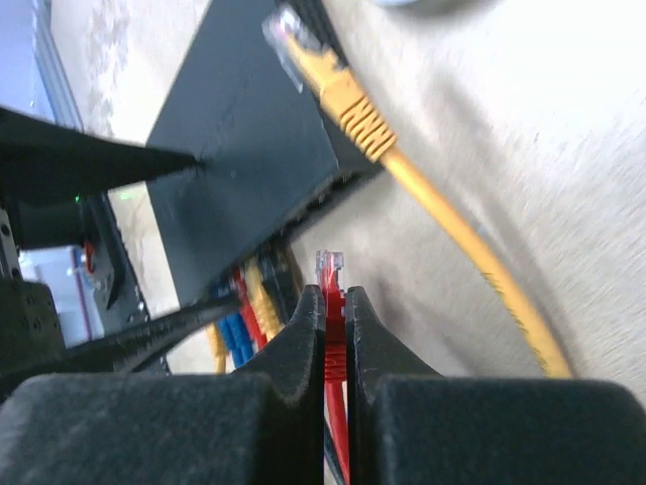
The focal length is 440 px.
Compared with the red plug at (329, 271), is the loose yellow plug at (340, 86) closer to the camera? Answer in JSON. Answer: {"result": true}
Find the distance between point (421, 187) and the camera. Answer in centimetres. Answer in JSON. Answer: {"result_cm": 11.6}
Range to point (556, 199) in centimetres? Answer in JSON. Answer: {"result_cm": 10.8}
